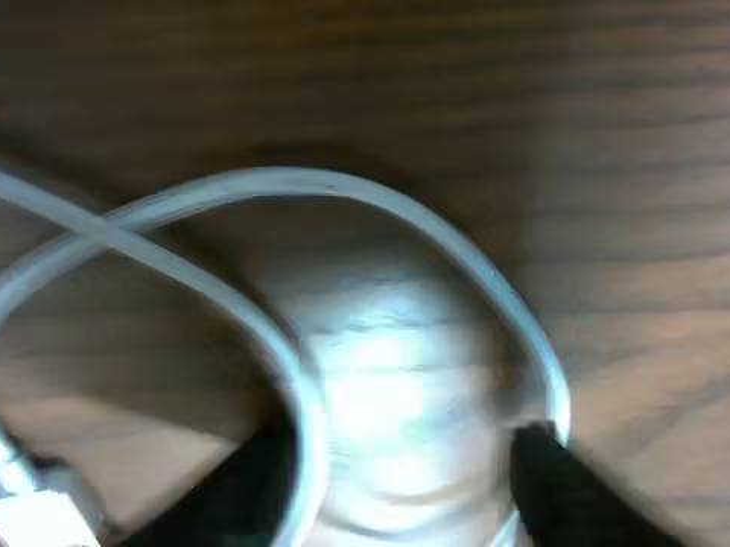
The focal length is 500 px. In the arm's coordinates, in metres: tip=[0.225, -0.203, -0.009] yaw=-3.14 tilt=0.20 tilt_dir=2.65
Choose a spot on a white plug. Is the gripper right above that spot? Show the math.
White plug: at (49, 517)
Going straight down, the gripper lands at: (393, 433)
Gap right in the picture ~ -0.067 m
Gap up in the picture ~ -0.010 m
Picture right, in the arm's axes = (cos(yaw), sin(yaw)) = (cos(-3.14), sin(-3.14)) = (-1.000, -0.002)
Picture up, in the arm's axes = (-sin(yaw), cos(yaw)) = (0.002, -1.000)
Move = gap right * picture right + gap up * picture up = -0.067 * (-1.000, -0.002) + (-0.010) * (0.002, -1.000) = (0.067, 0.010) m
Goal = tip + move = (0.225, -0.203) + (0.067, 0.010) = (0.292, -0.193) m
Length of the move = sqrt(0.067**2 + 0.010**2) = 0.068 m
Lined up (within 0.02 m)? 0.068 >= 0.02, so no
